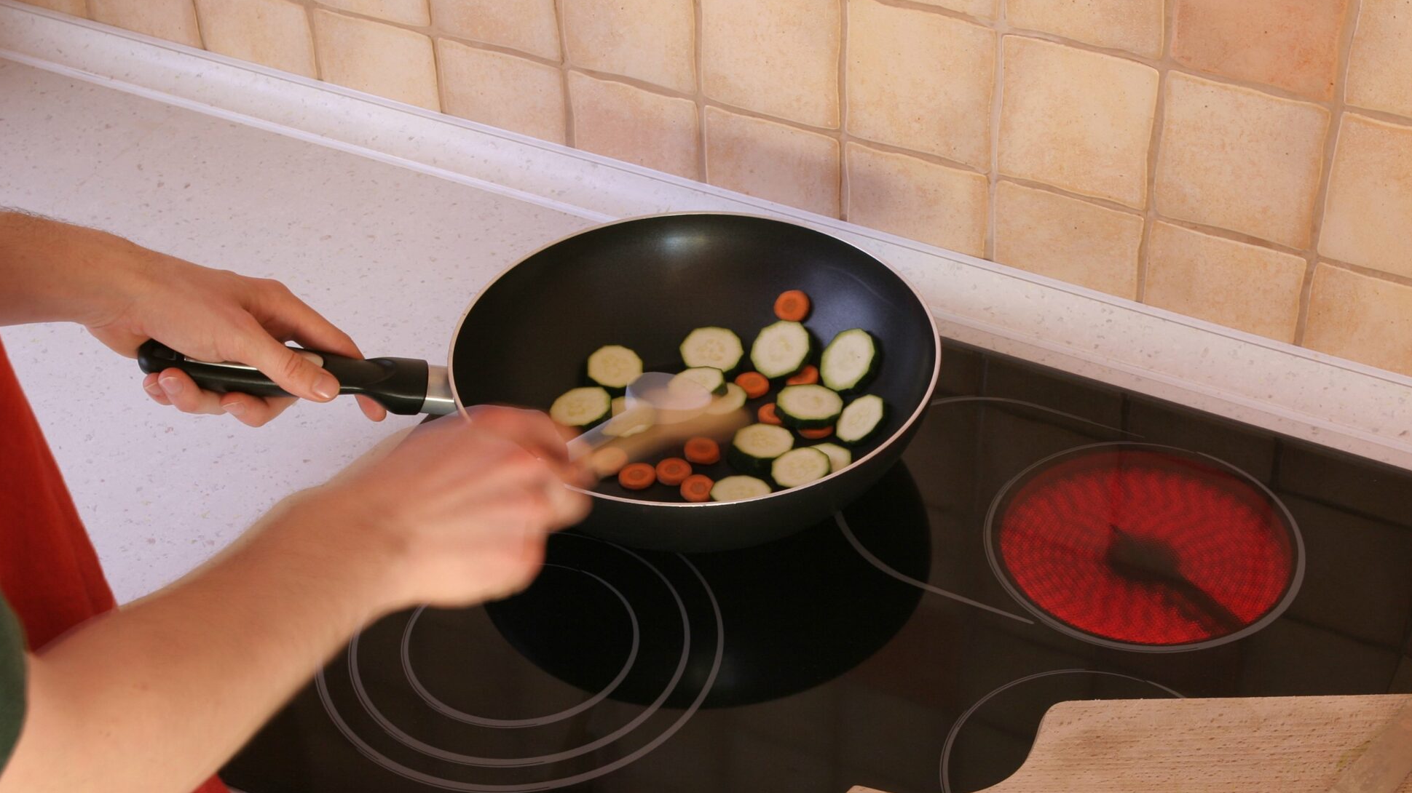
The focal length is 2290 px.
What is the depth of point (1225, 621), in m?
1.28
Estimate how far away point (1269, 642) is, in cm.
126.5
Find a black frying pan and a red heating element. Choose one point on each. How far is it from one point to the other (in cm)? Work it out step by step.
Black frying pan: pixel (654, 320), depth ≈ 146.0 cm
Red heating element: pixel (1146, 547), depth ≈ 132.8 cm
Gap across the image ≈ 32.8 cm
Depth gap = 146.0 - 132.8 = 13.2 cm
Distance = sqrt(gap across the image^2 + depth gap^2) = sqrt(32.8^2 + 13.2^2) = 35.4 cm
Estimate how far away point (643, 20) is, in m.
1.51
